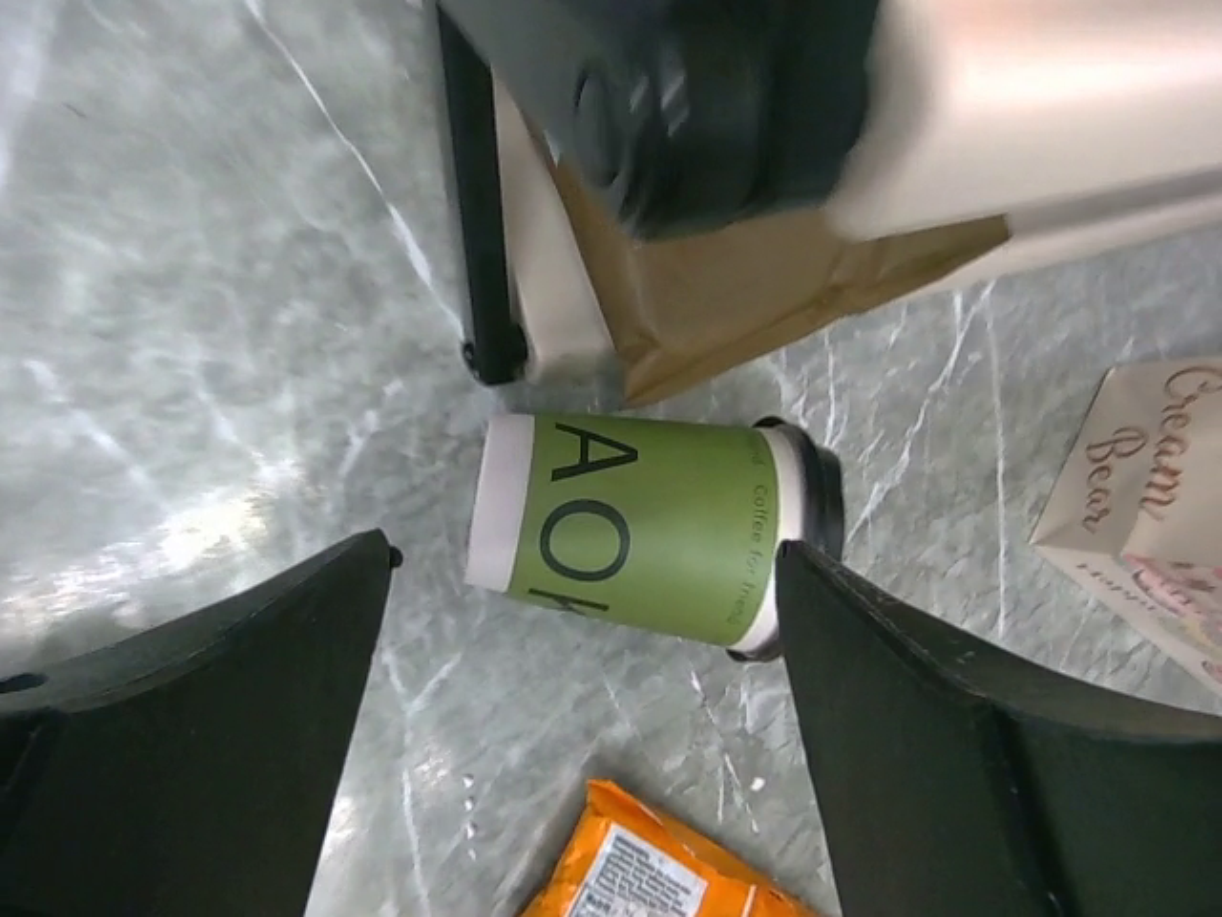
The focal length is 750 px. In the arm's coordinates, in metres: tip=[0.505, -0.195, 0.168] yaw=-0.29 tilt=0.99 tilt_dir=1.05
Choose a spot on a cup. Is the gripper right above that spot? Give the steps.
Cup: pixel (625, 520)
Spot straight below the gripper: (498, 537)
Offset right in the image ≈ 0.038 m
Offset up in the image ≈ 0.006 m
Image right, in the arm's axes = (cos(yaw), sin(yaw)) = (cos(-0.29), sin(-0.29)) = (0.958, -0.286)
Image up, in the arm's axes = (-sin(yaw), cos(yaw)) = (0.286, 0.958)
Move = offset right × image right + offset up × image up = 0.038 × (0.958, -0.286) + 0.006 × (0.286, 0.958) = (0.038, -0.005) m
Target = tip + move = (0.505, -0.195) + (0.038, -0.005) = (0.543, -0.200) m
Distance to move = √(0.038² + (-0.005)²) = 0.038 m
Lined up (within 0.02 m)? 0.038 ≥ 0.02, so no
